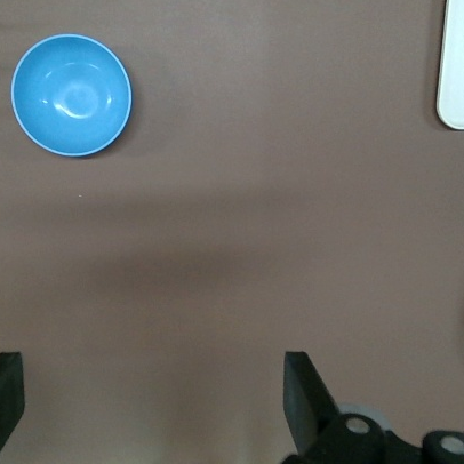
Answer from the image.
- Give me the width of the blue bowl, please. Measure in cm.
- 13.5 cm
- What's the depth of the blue bowl in this frame? Measure in cm.
- 53.2 cm
